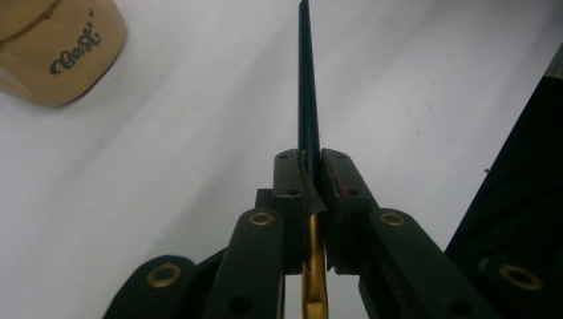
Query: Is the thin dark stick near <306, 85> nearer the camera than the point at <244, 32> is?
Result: yes
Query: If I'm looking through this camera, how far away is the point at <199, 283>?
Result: 5.9 centimetres
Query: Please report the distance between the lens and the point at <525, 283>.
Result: 5.4 centimetres
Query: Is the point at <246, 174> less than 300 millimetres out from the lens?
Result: yes
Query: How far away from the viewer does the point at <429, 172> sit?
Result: 19.2 centimetres
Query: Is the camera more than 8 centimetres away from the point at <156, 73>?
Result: yes
